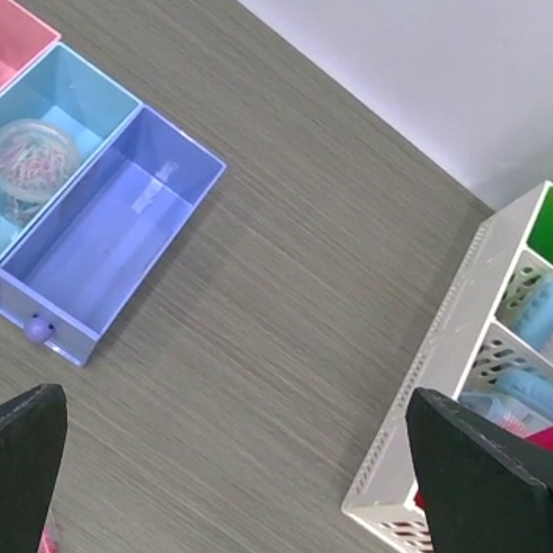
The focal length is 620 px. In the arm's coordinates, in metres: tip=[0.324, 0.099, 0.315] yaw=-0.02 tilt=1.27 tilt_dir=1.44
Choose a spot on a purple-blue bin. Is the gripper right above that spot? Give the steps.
Purple-blue bin: pixel (77, 267)
Going straight down, the gripper lands at: (96, 505)
Error right in the picture: about -0.030 m
Error up in the picture: about 0.168 m
Picture right, in the arm's axes = (cos(yaw), sin(yaw)) = (cos(-0.02), sin(-0.02)) = (1.000, -0.020)
Picture up, in the arm's axes = (-sin(yaw), cos(yaw)) = (0.020, 1.000)
Move = error right * picture right + error up * picture up = -0.030 * (1.000, -0.020) + 0.168 * (0.020, 1.000) = (-0.027, 0.169) m
New position = tip + move = (0.324, 0.099) + (-0.027, 0.169) = (0.297, 0.268) m
Distance to move = sqrt((-0.027)^2 + 0.169^2) = 0.171 m
Lined up (within 0.02 m)? 0.171 >= 0.02, so no
